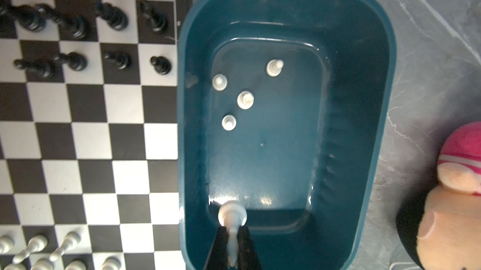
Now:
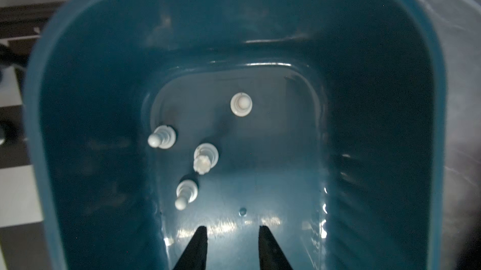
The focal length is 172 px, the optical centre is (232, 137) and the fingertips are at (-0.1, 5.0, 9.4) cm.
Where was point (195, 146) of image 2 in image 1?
[239, 92]
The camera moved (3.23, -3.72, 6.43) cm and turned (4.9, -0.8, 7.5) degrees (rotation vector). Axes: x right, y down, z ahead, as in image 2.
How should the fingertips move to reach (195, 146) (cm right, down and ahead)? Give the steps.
In image 1: (239, 92)
Lens distortion: small
Corrected for the turn = (239, 92) rotated by (-4.9, 0.8, -7.5) degrees = (236, 107)
Shift in x = 236 - 195 = 41 px
Pixels from centre = 236 - 232 = 4 px
Depth = (focal length * move right - pixels from centre * move ahead) / shift = (172 * 3.23 - 4 * 6.43) / 41 = (555.56 - 25.72) / 41 = 529.84 / 41 = 12.9 cm
Right of the camera = (x - centre x) * depth / focal length = (195 - 232) * 12.9 / 172 = -2.8 cm
Down from the camera = (y - centre y) * depth / focal length = (146 - 137) * 12.9 / 172 = 0.7 cm
Offset = (right, down, depth) - fingertips = (-2.8, 0.7, 12.9) - (-0.1, 5.0, 9.4) = (-2.7, -4.3, 3.5) cm
Would the fingertips close on that exact spot? no
